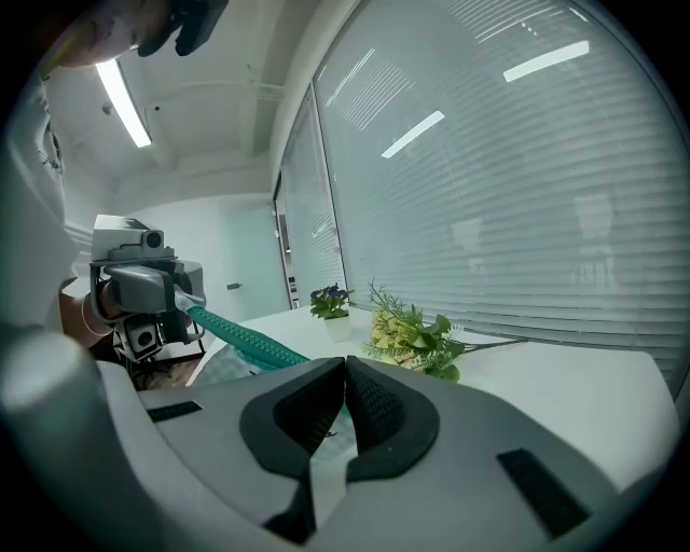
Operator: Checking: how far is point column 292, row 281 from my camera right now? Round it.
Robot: 260 centimetres
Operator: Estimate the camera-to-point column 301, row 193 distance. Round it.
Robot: 119 centimetres
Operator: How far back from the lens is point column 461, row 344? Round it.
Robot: 21 centimetres
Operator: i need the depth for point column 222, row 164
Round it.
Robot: 205 centimetres
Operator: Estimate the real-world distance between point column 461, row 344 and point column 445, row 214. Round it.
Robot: 30 centimetres
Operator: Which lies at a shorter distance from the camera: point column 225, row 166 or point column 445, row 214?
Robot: point column 445, row 214
